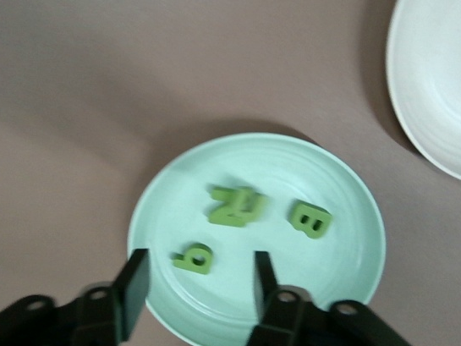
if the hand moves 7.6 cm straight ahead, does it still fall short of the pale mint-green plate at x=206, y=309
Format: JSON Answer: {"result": true}
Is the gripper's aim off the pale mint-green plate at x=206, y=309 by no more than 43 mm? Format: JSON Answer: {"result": false}
